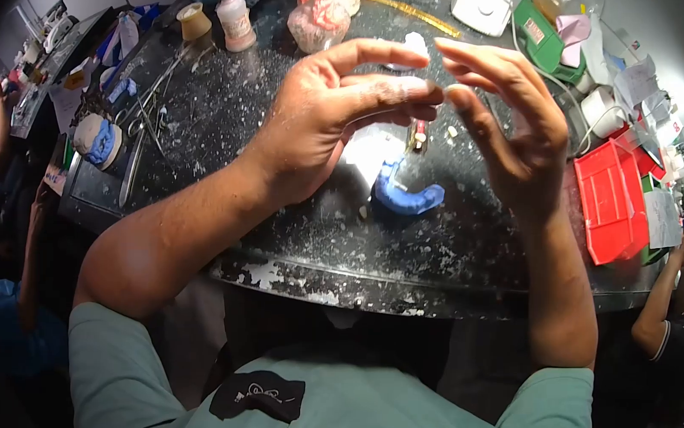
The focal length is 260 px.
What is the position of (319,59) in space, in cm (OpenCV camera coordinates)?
(-1.7, -10.4, 15.6)

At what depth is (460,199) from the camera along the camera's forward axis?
259 millimetres

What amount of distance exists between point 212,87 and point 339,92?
223 mm

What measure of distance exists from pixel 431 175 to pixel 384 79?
0.145 meters

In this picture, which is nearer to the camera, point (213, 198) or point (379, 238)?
point (213, 198)

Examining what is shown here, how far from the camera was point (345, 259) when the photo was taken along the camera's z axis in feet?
0.780

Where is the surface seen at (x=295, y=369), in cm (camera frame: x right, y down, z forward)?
(-6.6, 20.9, 30.8)

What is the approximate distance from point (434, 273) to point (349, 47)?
0.689ft

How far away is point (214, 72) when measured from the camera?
0.275m

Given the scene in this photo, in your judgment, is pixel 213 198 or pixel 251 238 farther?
pixel 251 238

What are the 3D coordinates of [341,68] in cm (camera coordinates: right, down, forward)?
(-0.2, -10.1, 16.2)

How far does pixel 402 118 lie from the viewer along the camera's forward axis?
0.571ft

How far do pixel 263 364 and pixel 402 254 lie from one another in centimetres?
25.0

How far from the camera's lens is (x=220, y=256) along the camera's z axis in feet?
0.757

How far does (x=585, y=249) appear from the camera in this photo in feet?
0.855

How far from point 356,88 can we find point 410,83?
34mm

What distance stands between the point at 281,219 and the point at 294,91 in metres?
0.124

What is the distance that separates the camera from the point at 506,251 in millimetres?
248

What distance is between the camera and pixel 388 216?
249mm

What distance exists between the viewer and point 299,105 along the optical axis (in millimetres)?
145

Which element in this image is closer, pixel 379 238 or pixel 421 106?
pixel 421 106
